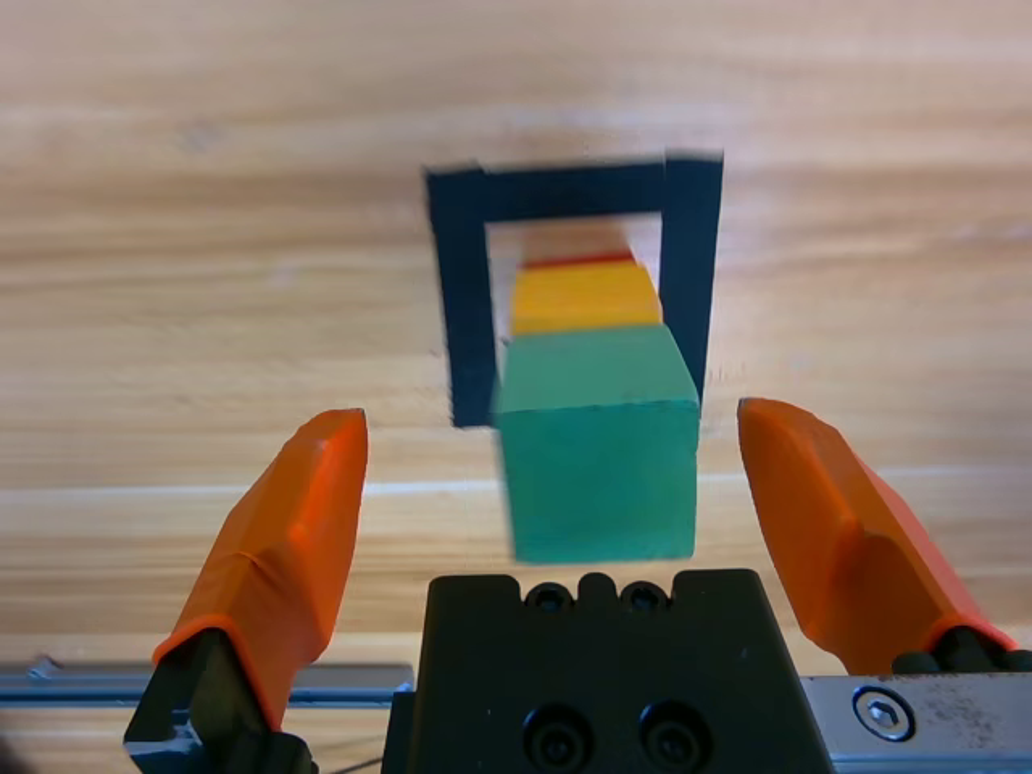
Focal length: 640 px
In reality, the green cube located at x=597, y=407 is 0.040 m wide.
